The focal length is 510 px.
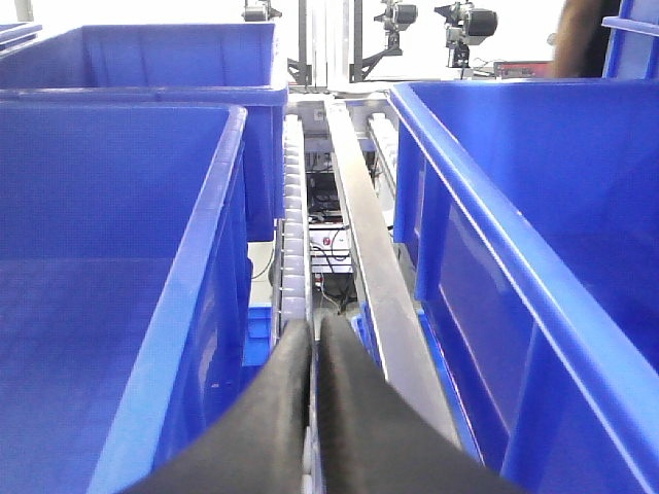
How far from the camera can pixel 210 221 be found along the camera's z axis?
26.5cm

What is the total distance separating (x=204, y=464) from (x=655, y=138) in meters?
0.59

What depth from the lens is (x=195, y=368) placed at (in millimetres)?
213

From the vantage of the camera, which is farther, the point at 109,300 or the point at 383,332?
the point at 109,300

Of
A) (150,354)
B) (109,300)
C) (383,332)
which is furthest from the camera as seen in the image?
(109,300)

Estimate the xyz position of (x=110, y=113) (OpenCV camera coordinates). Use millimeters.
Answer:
(-181, -98, 450)

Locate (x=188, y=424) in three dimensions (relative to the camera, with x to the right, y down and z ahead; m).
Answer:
(-0.053, 0.083, 0.211)

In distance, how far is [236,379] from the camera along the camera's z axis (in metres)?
0.35

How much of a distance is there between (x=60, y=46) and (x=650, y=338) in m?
0.82

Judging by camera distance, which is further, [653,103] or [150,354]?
[653,103]

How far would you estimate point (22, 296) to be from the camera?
0.46 meters

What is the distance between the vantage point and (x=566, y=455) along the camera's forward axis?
202 mm

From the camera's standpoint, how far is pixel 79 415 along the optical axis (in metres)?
0.34

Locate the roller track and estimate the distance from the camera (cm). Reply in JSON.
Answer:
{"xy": [295, 238], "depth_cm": 59.2}

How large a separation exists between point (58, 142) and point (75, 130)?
0.02 m

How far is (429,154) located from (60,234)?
36.8 cm

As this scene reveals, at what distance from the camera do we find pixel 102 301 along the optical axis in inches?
18.07

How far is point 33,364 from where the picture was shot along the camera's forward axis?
0.39 metres
